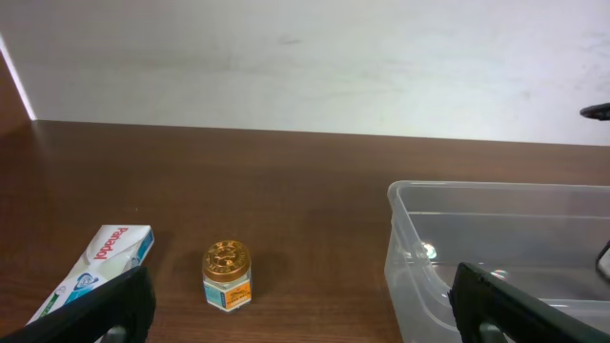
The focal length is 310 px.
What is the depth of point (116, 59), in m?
0.571
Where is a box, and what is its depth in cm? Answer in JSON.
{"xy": [115, 252], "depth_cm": 28.2}
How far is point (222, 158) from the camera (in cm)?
51.8
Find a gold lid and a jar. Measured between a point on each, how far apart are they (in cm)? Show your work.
Gold lid: pixel (227, 255), depth ~ 26.2 cm
Jar: pixel (227, 285), depth ~ 25.3 cm
Difference in the image plane ~ 2.2 cm
Depth difference = 26.2 - 25.3 = 0.9 cm
Distance = sqrt(difference in the image plane**2 + depth difference**2) = sqrt(2.2**2 + 0.9**2) = 2.4 cm
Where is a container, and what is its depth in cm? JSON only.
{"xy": [528, 230], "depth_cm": 30.8}
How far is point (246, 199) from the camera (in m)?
0.421
